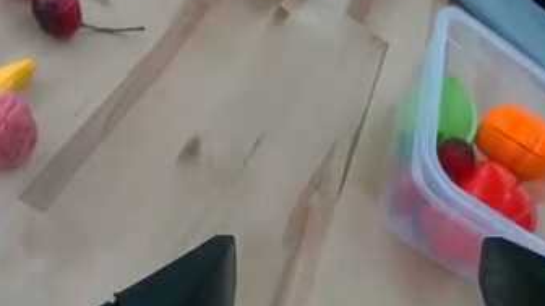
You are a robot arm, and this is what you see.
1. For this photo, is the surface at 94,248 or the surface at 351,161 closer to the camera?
The surface at 94,248.
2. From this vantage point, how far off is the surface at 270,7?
~367 millimeters.
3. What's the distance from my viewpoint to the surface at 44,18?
~260 millimeters.
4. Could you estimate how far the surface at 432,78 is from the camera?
~287 millimeters.
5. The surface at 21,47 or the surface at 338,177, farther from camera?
The surface at 338,177.
